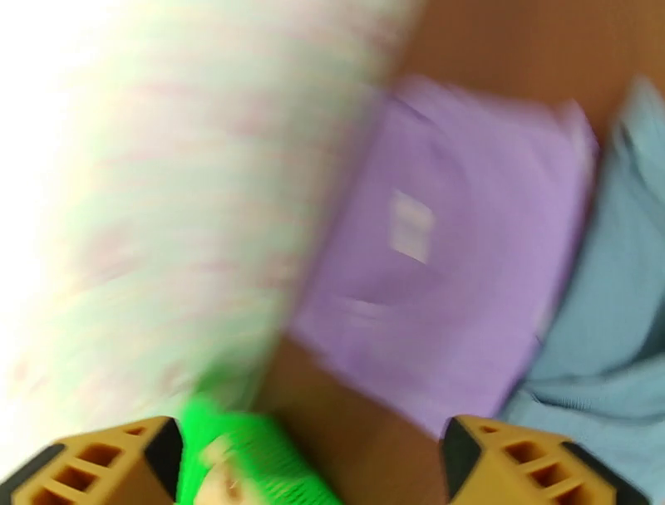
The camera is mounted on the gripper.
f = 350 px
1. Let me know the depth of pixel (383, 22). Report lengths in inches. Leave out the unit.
13
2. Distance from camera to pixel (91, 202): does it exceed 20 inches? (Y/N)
N
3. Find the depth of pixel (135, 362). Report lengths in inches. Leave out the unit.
14
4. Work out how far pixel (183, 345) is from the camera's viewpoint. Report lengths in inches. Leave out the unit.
15
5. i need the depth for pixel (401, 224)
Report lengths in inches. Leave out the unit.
12
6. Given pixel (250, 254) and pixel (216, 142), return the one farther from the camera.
pixel (250, 254)
